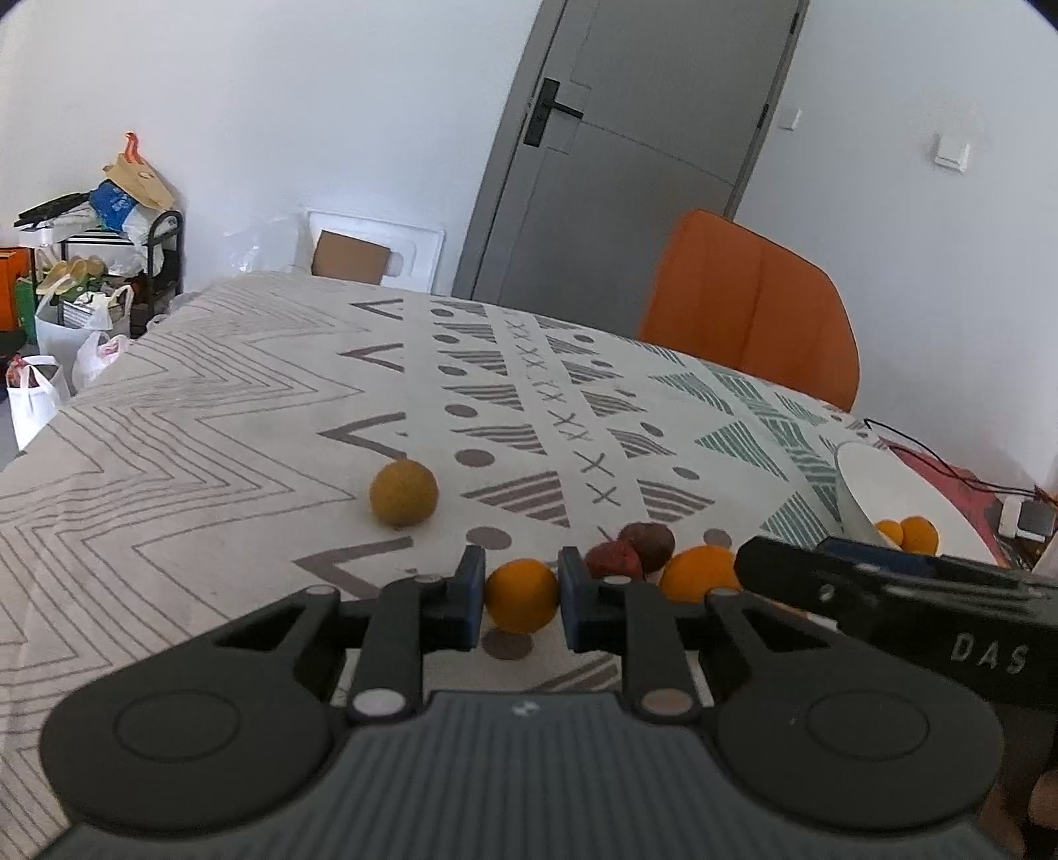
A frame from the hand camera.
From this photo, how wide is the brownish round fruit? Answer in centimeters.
2.7
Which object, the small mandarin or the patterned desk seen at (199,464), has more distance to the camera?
patterned desk
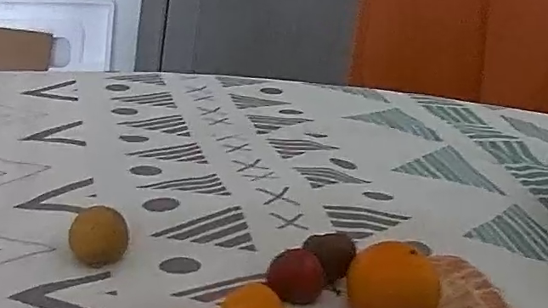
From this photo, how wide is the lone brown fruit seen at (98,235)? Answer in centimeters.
2.7
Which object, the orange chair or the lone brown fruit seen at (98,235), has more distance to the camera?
orange chair
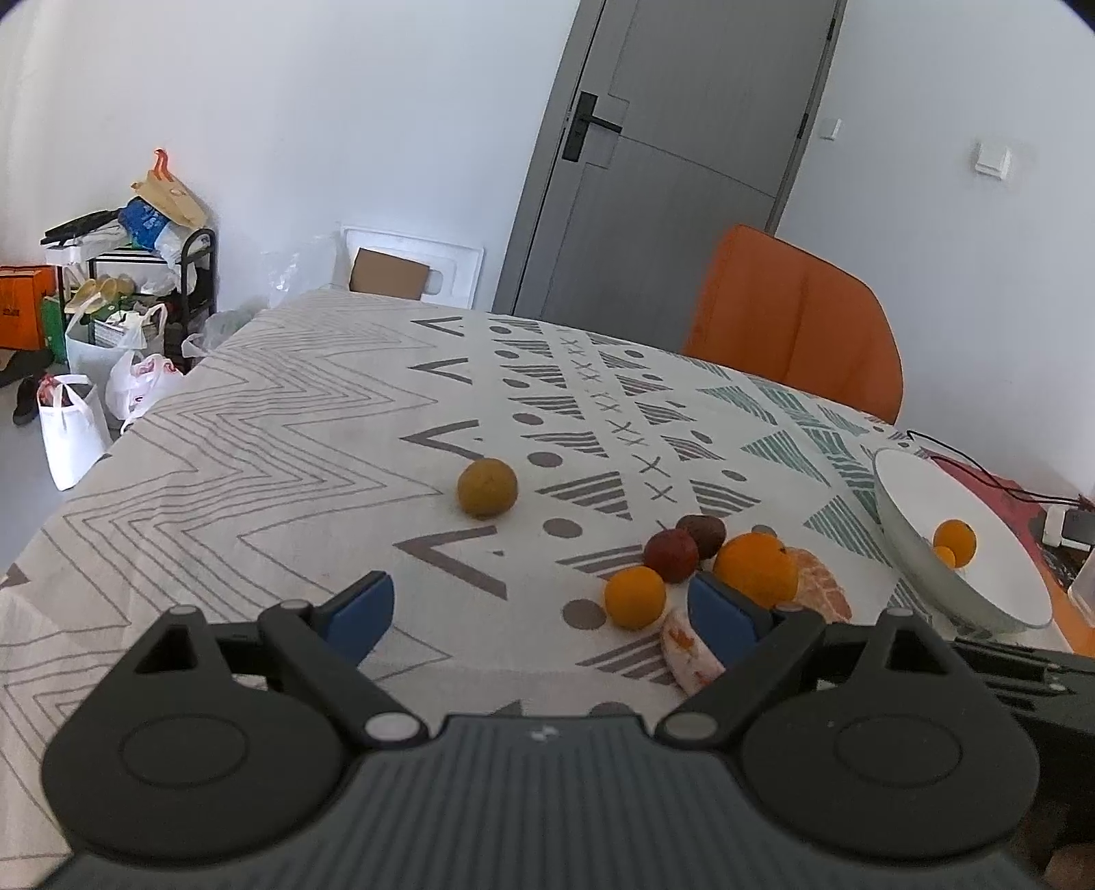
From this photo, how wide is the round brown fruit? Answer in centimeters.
2.7
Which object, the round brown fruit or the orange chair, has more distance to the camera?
orange chair
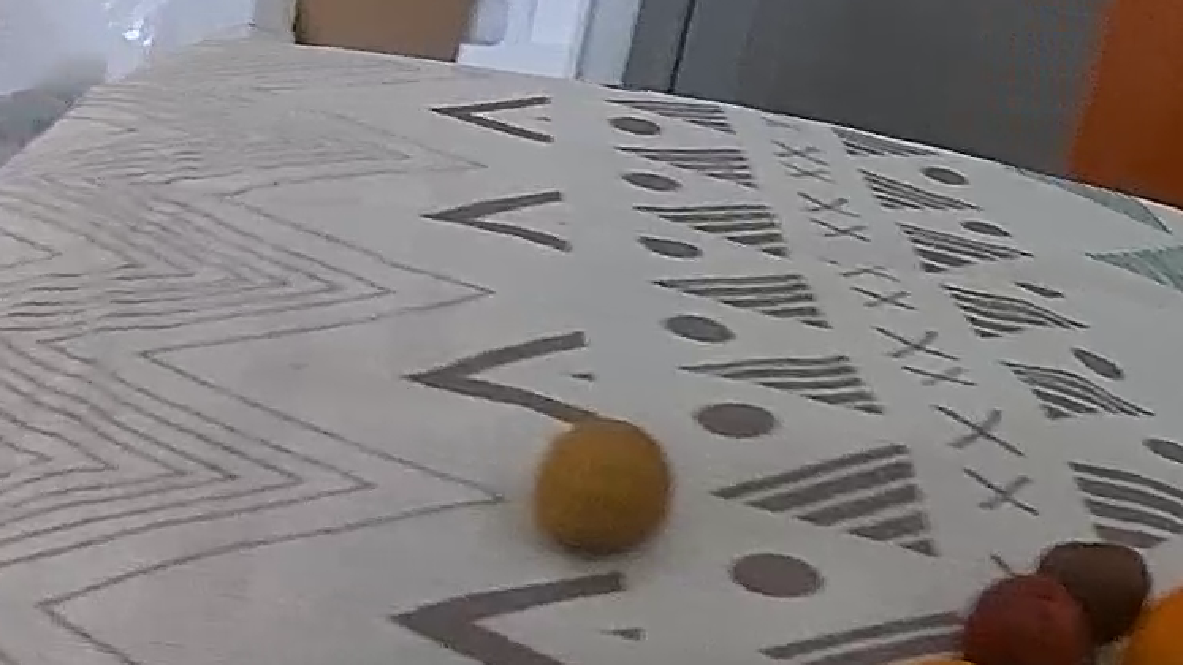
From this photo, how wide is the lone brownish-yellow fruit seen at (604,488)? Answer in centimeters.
2.7
